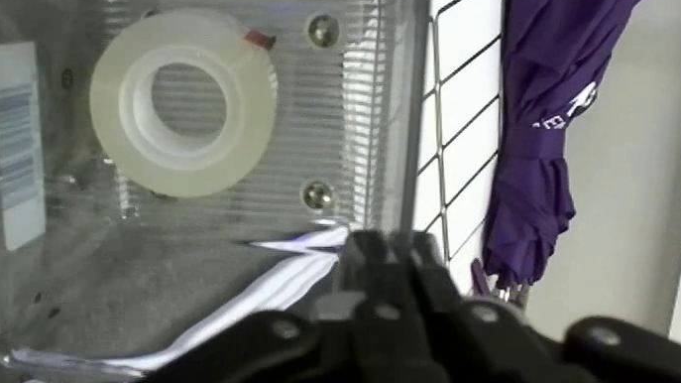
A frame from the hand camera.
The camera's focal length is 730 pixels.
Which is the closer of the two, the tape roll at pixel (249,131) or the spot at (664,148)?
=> That would be the tape roll at pixel (249,131).
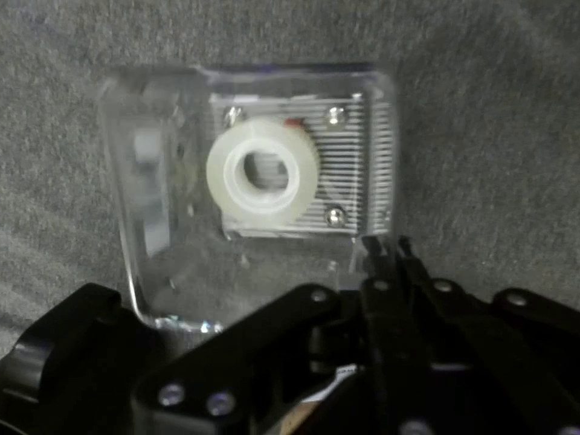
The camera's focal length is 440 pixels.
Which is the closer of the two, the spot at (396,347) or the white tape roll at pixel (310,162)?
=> That would be the spot at (396,347).
